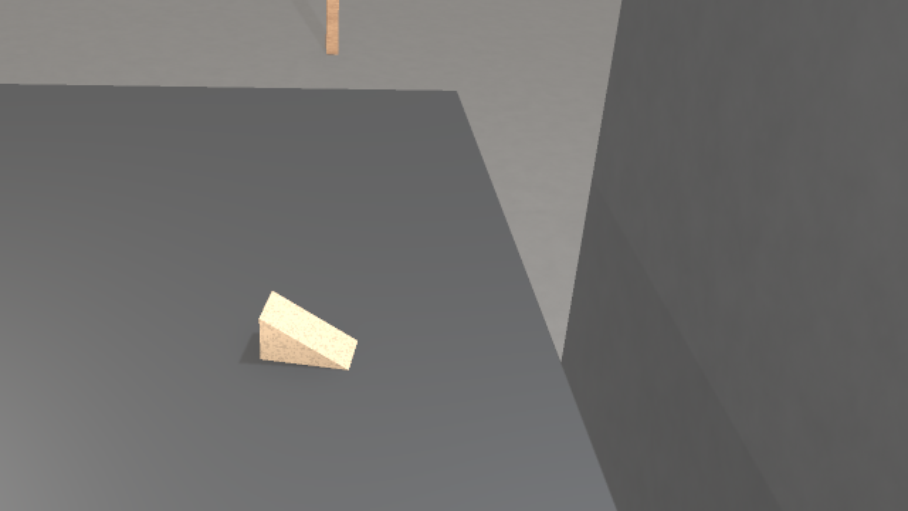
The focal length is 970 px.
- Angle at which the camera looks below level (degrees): 32
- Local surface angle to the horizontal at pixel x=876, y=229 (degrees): 90
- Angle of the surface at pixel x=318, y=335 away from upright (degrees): 61
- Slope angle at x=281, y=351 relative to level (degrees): 90
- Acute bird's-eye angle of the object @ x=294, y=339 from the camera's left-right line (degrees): 6
